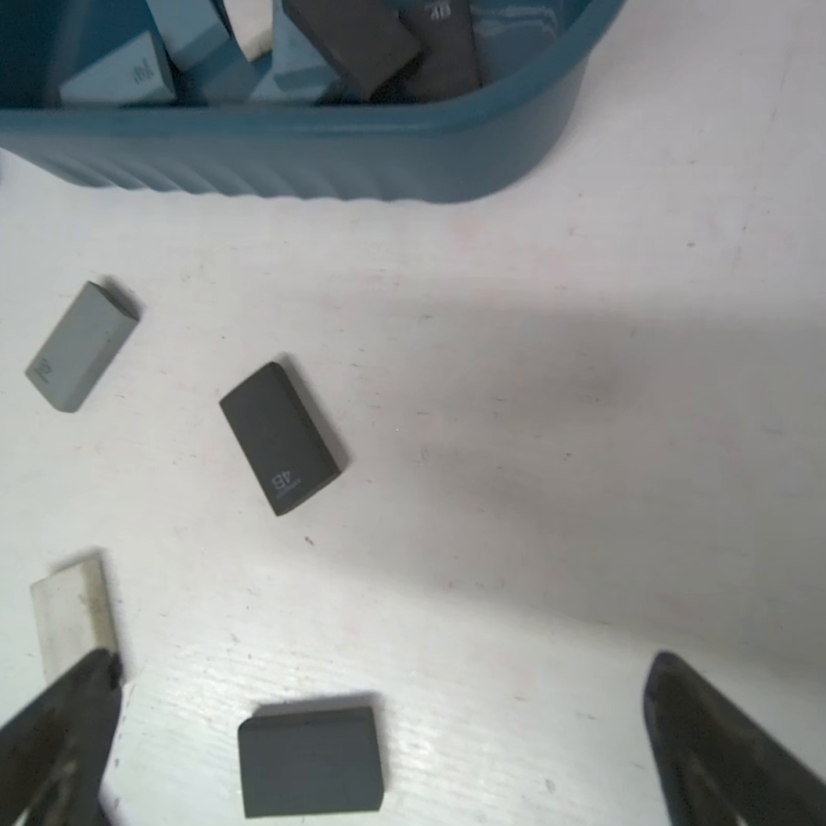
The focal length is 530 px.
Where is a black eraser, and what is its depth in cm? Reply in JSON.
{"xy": [310, 759], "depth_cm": 16.4}
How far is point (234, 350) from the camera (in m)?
0.200
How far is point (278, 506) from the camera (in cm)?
17.7
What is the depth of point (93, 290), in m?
0.209
